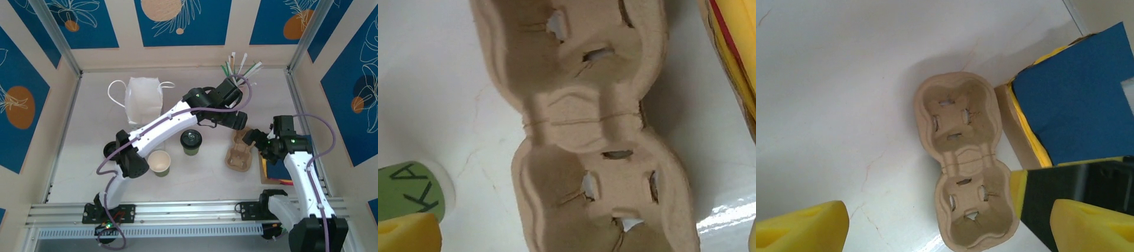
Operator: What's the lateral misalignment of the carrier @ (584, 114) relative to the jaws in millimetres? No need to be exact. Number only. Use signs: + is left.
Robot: 5
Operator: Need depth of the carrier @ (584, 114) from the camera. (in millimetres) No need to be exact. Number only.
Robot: 163
